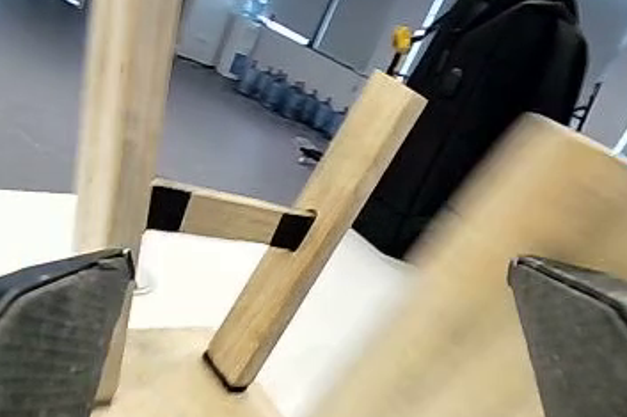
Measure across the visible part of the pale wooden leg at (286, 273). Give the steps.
Actual size ≈ 22.4 cm
Opposite edges: (223, 379), (400, 86)
Size in pixels = √((400 − 223)² + (379 − 86)²) = 342 px
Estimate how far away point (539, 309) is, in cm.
8.7
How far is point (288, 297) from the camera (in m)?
0.344
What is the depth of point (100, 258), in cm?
9.2
